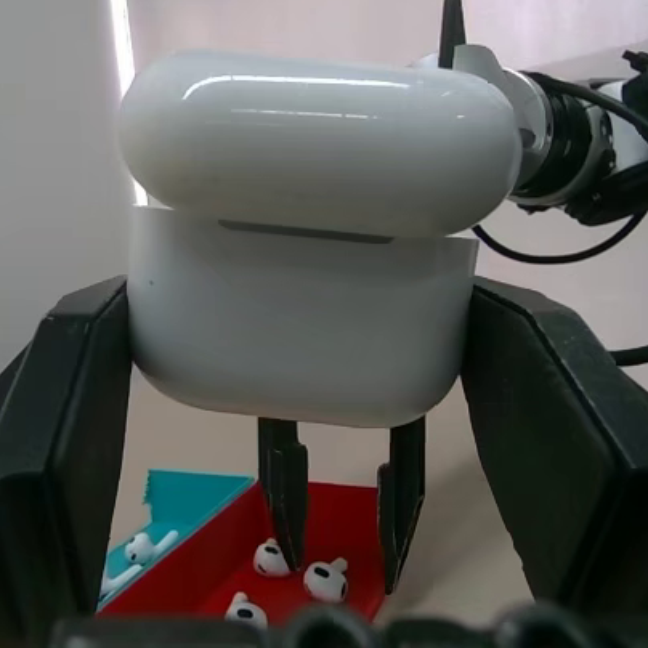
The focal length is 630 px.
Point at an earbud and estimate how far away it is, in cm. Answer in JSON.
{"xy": [324, 583], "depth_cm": 26.0}
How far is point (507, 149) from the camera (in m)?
0.074
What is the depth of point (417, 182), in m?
0.074
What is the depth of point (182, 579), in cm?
26.2
